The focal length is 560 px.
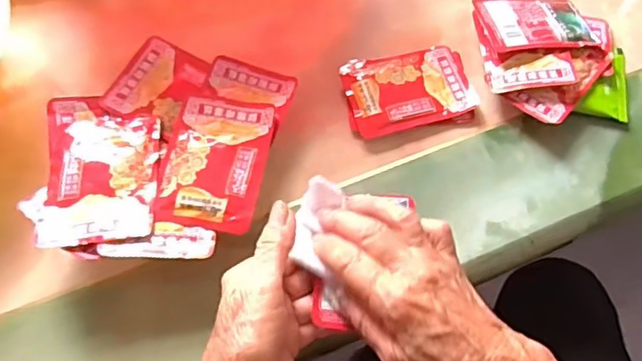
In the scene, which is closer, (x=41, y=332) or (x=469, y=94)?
(x=41, y=332)

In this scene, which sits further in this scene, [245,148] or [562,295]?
[562,295]

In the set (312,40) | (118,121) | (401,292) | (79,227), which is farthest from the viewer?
(312,40)

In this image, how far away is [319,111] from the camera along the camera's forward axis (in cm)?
46.1

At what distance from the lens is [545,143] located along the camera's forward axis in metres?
0.43

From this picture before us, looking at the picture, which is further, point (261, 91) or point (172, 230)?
point (261, 91)

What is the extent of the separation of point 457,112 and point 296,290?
0.19 m

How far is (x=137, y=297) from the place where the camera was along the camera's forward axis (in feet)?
1.34

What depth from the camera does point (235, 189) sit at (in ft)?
1.32

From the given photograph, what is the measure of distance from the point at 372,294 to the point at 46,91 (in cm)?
33.1

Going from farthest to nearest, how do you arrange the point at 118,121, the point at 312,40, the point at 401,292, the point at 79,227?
the point at 312,40 > the point at 118,121 > the point at 79,227 > the point at 401,292

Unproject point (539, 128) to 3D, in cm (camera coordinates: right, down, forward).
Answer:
(17.6, -4.1, 43.5)

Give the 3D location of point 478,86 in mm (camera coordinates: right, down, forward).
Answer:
(129, -77, 445)

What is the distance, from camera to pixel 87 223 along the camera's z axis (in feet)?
1.29

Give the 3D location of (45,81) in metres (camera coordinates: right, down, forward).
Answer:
(-0.227, -0.084, 0.497)

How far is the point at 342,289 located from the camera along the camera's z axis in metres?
0.36

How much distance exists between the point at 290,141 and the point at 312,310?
0.14 metres

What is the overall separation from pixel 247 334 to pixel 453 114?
23.6 centimetres

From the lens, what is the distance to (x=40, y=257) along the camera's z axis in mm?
425

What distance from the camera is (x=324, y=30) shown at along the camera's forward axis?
1.623 ft

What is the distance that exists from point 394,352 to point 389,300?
0.102ft

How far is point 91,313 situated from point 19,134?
16.5 centimetres

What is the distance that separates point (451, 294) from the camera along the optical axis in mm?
338
